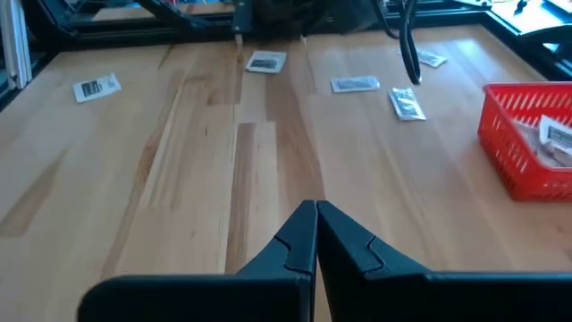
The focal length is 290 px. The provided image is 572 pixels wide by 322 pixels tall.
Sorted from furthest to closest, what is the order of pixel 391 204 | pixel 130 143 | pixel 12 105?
pixel 12 105, pixel 130 143, pixel 391 204

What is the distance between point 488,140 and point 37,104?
555mm

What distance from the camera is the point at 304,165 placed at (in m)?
0.30

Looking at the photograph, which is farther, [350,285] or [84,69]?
[84,69]

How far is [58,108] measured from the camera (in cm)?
38.1

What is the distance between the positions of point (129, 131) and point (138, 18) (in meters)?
0.31

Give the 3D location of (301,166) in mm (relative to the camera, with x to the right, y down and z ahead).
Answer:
(12, 6, 297)

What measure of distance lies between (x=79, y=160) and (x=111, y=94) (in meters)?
0.12

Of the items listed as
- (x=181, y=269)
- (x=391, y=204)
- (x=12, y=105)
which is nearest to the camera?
(x=181, y=269)

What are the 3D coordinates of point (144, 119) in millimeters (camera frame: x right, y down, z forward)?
(-181, -51, 359)

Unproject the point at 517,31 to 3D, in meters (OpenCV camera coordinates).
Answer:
(0.343, -0.195, 0.434)

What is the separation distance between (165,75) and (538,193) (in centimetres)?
46.0

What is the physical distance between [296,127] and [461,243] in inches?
7.82

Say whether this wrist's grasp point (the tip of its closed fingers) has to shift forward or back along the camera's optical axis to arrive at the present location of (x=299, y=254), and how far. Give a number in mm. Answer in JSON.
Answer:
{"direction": "back", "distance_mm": 44}

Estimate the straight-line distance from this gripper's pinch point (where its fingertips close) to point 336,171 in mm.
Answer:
185

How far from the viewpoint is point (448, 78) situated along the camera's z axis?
393mm

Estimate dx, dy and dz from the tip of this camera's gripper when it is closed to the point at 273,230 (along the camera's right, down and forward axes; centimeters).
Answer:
(-2.5, 4.1, 14.0)

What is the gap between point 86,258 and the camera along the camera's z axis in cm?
23.8

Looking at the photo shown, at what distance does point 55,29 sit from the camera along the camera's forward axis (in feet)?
1.52

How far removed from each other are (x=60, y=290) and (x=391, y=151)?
0.32 metres

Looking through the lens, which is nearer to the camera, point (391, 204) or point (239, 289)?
point (239, 289)

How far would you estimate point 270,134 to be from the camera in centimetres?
33.1

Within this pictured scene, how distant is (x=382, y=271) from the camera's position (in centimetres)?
5.7

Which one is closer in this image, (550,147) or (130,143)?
(550,147)

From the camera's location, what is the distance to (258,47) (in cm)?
47.1

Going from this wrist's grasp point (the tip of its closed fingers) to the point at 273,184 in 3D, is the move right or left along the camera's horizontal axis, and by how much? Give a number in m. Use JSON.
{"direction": "left", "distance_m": 0.026}

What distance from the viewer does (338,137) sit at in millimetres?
323
